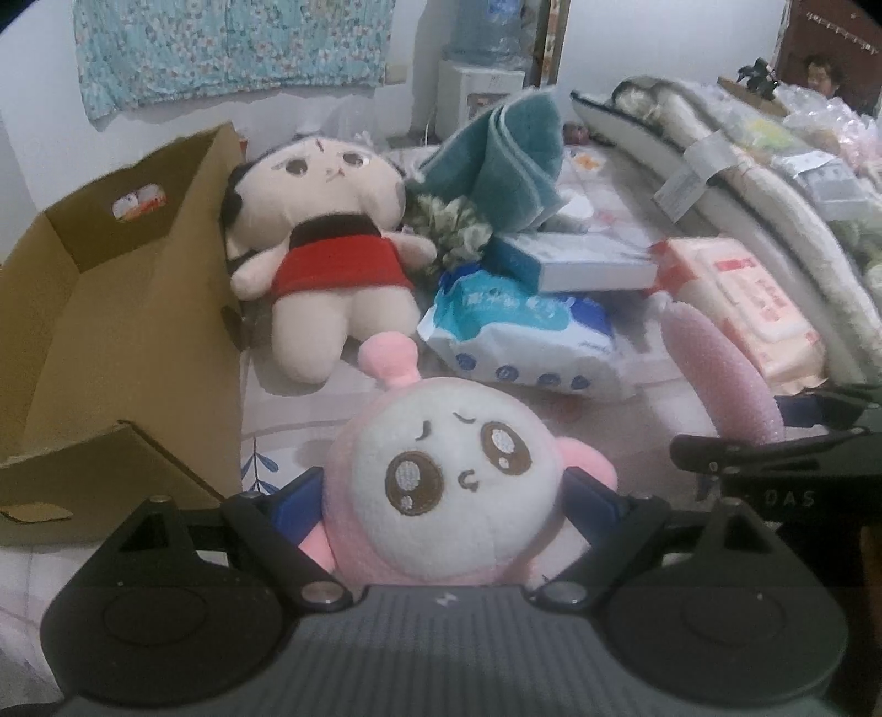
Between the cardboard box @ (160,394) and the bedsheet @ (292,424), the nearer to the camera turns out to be the cardboard box.
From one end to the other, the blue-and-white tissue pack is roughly one hundred twenty-three millimetres.
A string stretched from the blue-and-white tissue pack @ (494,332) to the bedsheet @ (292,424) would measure one hundred forty-three millimetres.
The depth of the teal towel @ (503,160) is two hundred sixty-three millimetres.
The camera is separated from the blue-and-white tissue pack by two hundred forty millimetres.
